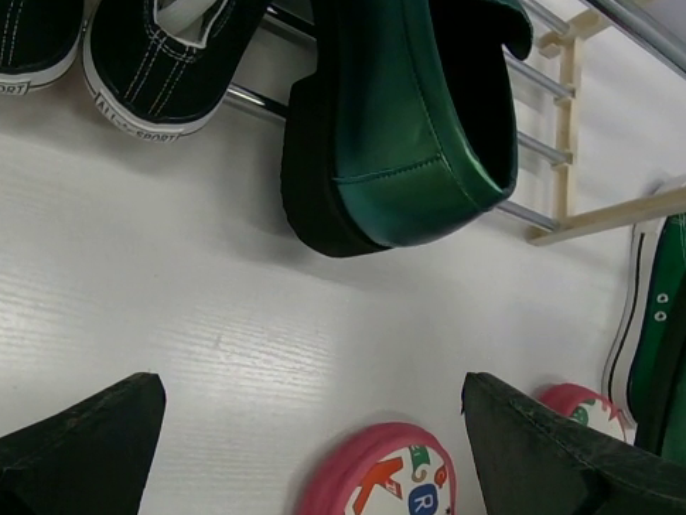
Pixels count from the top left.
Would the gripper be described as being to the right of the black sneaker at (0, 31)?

yes

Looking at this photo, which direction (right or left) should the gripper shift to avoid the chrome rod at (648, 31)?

left

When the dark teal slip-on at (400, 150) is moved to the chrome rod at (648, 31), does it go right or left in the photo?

right

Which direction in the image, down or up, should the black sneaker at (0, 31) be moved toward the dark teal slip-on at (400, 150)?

down

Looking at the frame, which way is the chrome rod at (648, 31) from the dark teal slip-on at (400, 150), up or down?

up

